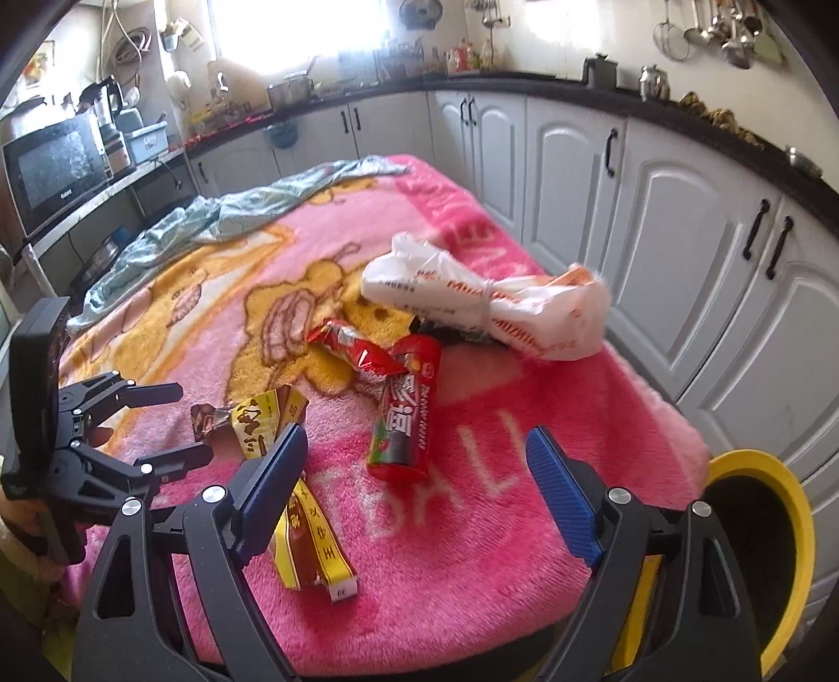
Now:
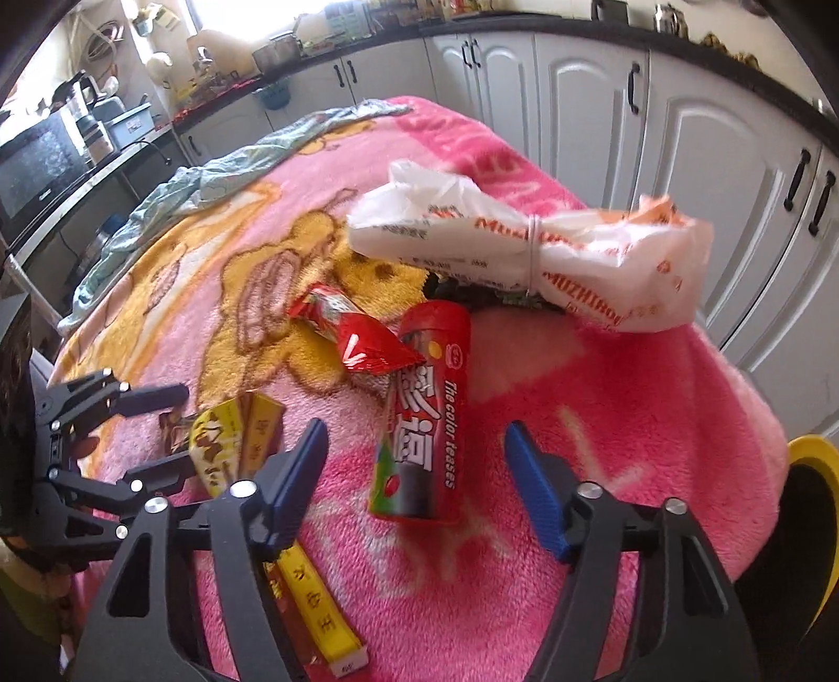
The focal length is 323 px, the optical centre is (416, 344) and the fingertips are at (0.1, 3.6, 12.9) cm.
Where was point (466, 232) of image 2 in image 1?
[441, 290]
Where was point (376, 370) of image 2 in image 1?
[378, 374]
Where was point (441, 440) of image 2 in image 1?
[417, 419]
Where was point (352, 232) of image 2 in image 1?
[364, 284]
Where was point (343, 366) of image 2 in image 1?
[352, 375]
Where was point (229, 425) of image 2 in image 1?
[266, 409]
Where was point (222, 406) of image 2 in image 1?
[260, 396]
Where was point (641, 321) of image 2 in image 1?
[561, 352]
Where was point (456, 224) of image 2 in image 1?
[435, 284]
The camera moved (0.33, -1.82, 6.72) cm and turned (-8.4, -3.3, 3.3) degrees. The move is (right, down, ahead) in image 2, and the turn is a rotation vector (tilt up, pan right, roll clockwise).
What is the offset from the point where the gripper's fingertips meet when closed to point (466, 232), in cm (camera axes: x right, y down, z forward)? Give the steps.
Match in image 1: (441, 290)
Lens distortion: too large to triangulate
Estimated depth ≈ 13.2 cm
Right of the camera ≈ 2.1 cm
Down from the camera ≈ -4.8 cm
Offset = (right, down, depth) - fingertips = (2.1, -4.8, 13.2) - (0.1, 3.6, 12.9) = (2.0, -8.4, 0.3) cm
If I closed now, would that point be between the fingertips? no
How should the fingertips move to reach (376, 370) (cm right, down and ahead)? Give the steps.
Match in image 1: (378, 374)
Lens distortion: small
Without the rotation = (378, 374) rotated by (8.4, 3.3, -3.3) degrees = (397, 328)
Parallax in y = 328 - 370 = -42 px
Pixels from centre = 328 - 344 = -16 px
Depth = (focal length × move down - pixels from centre × move ahead) / parallax = (323 × (-1.82) - (-16) × 6.72) / (-42) = (-587.86 - (-107.52)) / (-42) = -480.34 / (-42) = 11.4 cm
Right of the camera = (x - centre x) × depth / focal length = (376 - 416) × 11.4 / 323 = -1.4 cm
Down from the camera = (y - centre y) × depth / focal length = (370 - 344) × 11.4 / 323 = 0.9 cm
Offset = (right, down, depth) - fingertips = (-1.4, 0.9, 11.4) - (0.1, 3.6, 12.9) = (-1.5, -2.7, -1.5) cm
If I closed now, would that point be between the fingertips? no
